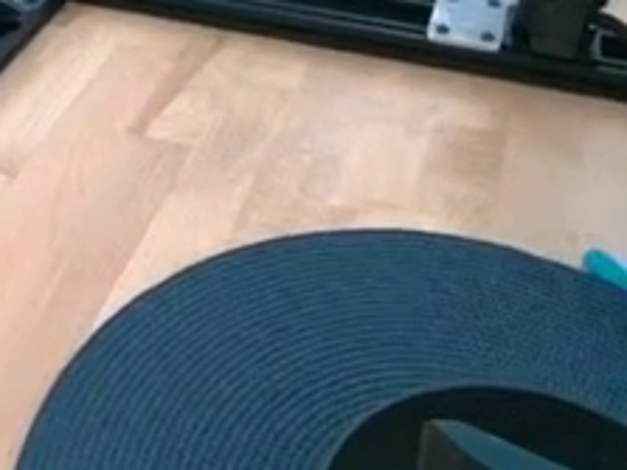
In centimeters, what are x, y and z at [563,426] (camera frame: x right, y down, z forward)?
(9.1, 7.2, 36.3)

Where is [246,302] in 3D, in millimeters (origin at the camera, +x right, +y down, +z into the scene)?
(-37, 36, 485)

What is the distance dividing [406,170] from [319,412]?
8.23 inches

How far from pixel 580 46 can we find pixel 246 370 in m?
0.367

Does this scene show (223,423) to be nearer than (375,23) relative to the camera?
Yes

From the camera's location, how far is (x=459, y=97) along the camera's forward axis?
669 mm

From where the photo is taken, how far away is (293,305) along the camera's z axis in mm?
488

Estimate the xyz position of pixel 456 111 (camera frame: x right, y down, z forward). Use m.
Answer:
(0.091, -0.082, 0.653)

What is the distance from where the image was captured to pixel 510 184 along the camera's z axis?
0.598 metres

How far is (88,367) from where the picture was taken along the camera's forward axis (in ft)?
1.426

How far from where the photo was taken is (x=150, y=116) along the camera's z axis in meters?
0.610

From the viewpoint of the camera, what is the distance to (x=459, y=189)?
0.587m

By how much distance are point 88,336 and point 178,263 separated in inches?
3.03

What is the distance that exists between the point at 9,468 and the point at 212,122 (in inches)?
11.70

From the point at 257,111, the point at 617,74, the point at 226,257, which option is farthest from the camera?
the point at 617,74

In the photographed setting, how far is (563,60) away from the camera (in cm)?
68.5

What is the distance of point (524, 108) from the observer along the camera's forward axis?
0.665 meters

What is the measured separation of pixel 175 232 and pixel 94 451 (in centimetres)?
16.3

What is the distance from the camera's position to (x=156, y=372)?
43.8 centimetres

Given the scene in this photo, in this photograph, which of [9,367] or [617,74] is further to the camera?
[617,74]

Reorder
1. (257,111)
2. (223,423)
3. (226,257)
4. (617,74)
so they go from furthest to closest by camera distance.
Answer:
(617,74)
(257,111)
(226,257)
(223,423)

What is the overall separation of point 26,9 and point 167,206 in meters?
0.230

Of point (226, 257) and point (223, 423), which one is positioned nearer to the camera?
point (223, 423)
